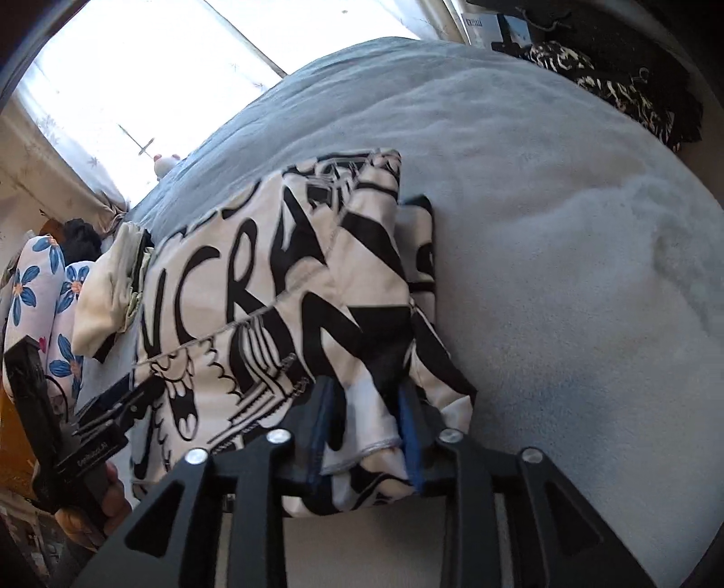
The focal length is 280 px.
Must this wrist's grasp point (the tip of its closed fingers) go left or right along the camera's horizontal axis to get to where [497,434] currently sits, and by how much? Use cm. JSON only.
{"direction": "right", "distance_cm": 7.2}

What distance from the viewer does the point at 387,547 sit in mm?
118

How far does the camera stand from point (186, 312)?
18.4cm

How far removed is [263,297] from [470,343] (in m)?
0.129

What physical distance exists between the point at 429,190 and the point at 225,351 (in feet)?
0.692

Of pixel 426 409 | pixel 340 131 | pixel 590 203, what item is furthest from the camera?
pixel 340 131

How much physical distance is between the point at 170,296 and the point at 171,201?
0.613m

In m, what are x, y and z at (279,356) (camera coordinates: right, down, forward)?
(-0.047, 0.025, 0.149)

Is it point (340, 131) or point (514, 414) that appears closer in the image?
point (514, 414)

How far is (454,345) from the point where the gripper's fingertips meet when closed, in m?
0.065

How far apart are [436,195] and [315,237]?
0.417 ft

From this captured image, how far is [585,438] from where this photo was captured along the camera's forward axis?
0.102 meters

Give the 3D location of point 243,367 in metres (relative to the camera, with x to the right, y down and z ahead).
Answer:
(-0.075, 0.035, 0.161)

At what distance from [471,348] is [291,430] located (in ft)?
0.381

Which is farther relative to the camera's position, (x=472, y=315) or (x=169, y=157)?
(x=169, y=157)

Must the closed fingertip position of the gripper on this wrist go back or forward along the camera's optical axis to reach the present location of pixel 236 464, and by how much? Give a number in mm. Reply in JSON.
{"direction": "back", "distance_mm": 64}

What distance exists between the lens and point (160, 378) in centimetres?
17.9

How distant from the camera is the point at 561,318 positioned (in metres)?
0.137

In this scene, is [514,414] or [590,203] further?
[590,203]

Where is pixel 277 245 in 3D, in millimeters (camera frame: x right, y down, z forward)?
(-54, -42, 166)

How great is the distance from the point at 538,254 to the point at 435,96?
31.5cm

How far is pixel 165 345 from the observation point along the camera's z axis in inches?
7.21

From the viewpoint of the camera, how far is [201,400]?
0.546 feet

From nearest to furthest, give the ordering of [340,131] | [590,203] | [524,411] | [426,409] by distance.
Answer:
1. [426,409]
2. [524,411]
3. [590,203]
4. [340,131]

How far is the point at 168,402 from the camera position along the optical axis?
0.575 feet

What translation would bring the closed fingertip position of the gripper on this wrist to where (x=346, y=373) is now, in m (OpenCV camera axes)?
(-0.009, -0.008, -0.005)

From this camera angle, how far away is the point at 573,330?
0.131 m
